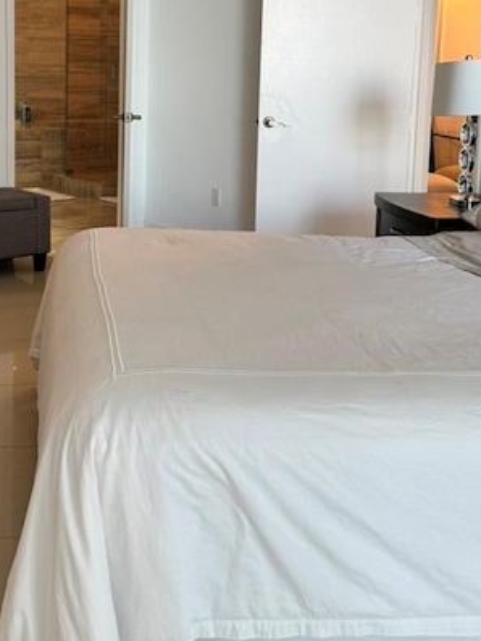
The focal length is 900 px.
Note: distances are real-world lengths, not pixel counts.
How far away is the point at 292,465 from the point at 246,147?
406 cm

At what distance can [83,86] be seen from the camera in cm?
839

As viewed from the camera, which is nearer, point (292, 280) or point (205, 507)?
point (205, 507)

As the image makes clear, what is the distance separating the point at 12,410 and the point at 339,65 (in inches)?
107

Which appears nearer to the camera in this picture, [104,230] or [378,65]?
[104,230]

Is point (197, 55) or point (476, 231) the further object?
point (197, 55)

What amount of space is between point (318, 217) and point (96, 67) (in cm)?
419

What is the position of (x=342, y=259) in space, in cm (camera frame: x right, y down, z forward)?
(31, -19, 284)

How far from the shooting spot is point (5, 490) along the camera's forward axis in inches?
107

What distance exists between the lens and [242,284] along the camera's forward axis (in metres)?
2.45

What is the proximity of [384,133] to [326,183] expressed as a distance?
420 millimetres

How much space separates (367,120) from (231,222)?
1.12 m

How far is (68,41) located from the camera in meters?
8.22

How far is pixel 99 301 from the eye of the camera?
2204mm

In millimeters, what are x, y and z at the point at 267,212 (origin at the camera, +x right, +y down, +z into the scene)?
(148, -611, 5083)

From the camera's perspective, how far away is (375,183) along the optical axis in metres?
5.05

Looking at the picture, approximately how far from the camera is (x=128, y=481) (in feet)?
5.18

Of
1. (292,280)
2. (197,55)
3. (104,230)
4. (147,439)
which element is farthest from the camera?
(197,55)

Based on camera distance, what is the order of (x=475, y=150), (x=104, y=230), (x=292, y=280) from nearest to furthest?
1. (x=292, y=280)
2. (x=104, y=230)
3. (x=475, y=150)

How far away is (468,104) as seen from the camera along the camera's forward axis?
3.76 meters

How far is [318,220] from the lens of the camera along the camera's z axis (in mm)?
5121

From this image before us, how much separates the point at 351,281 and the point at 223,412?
1.01 metres

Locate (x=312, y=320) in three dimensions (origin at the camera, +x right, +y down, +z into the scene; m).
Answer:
(0.16, 0.00, 2.15)
